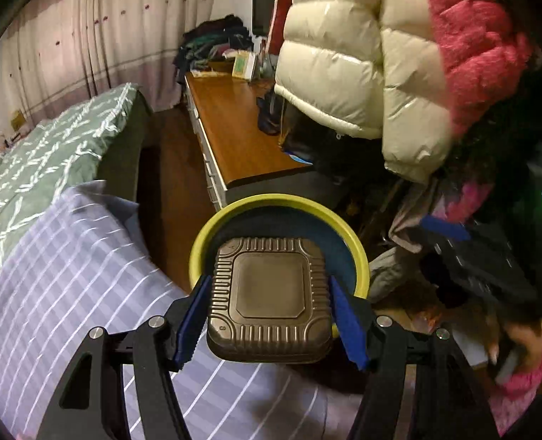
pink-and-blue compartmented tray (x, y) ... No pink-and-blue compartmented tray in view.
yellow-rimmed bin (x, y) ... (x=233, y=212)
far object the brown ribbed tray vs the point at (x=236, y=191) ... point at (x=236, y=191)
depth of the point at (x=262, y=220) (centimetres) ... 36
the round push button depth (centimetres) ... Not in view.
